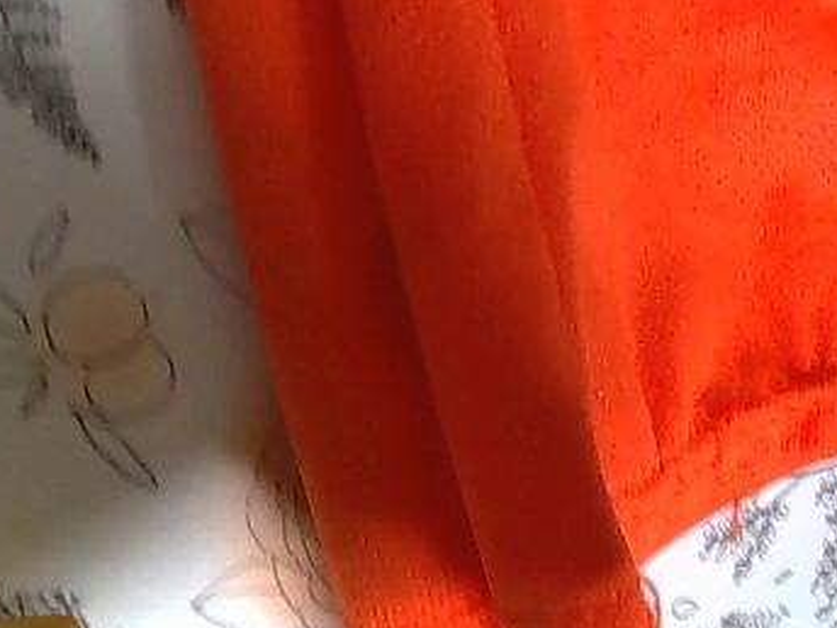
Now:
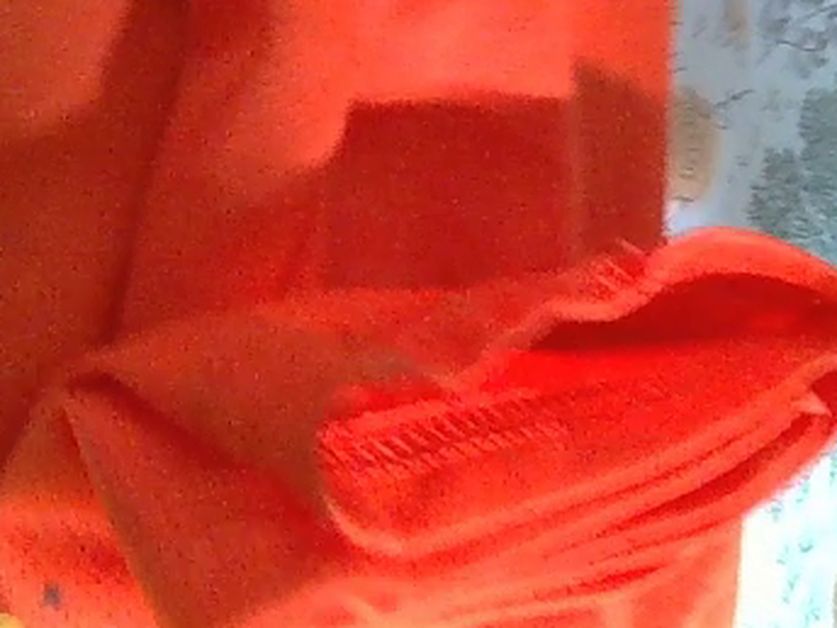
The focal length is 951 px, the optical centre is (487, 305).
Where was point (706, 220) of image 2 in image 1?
out of view
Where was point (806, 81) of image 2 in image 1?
out of view
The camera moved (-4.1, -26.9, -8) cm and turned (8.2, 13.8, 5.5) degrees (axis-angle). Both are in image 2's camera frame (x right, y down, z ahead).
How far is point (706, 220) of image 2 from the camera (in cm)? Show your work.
Match in image 1: out of view, so can't triangulate
Depth by eye ≈ 26.0 cm
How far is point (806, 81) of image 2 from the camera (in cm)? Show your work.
Match in image 1: out of view, so can't triangulate
Depth by eye ≈ 31.4 cm
